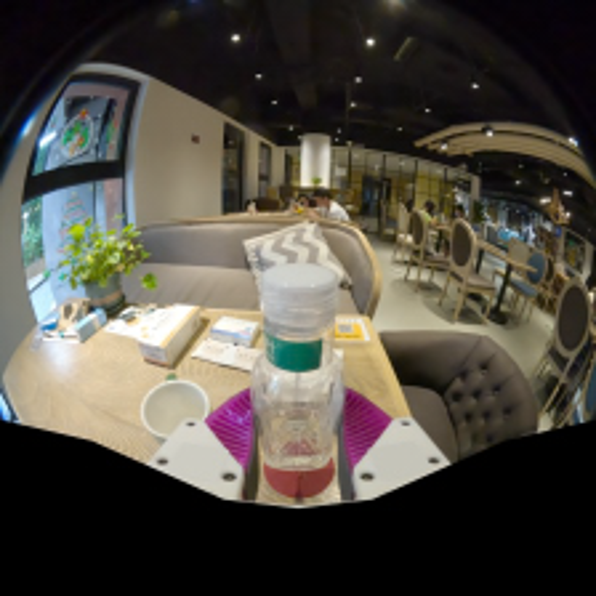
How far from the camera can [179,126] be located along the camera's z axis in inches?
71.86

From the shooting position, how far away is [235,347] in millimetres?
452

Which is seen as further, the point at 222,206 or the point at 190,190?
the point at 222,206

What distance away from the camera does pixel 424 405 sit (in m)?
0.603

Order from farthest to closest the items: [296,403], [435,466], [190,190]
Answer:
[190,190] → [296,403] → [435,466]

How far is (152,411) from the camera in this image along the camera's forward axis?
8.11 inches

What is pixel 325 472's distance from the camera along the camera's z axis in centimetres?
22.8

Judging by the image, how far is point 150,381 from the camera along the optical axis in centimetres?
33.9

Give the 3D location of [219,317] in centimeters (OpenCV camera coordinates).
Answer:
(-19.8, 5.2, 56.0)

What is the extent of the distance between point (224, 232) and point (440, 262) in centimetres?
225.0

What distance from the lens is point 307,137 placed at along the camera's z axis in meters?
4.295

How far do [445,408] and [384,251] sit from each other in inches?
162.77

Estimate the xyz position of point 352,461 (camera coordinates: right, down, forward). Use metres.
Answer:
(0.021, 0.063, 0.071)

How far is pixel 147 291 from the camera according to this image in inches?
44.34

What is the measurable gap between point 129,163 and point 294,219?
63.57 inches

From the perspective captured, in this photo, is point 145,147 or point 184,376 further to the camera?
point 145,147

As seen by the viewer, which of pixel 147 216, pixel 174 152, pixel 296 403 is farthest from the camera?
pixel 174 152

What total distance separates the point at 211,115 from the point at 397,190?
4.995 meters

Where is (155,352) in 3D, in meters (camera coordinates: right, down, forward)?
(-0.268, 0.104, 0.369)

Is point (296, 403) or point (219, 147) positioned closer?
point (296, 403)

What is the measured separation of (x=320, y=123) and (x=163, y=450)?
566.0cm

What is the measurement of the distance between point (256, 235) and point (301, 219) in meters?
0.305

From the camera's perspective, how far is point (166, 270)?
135.9cm
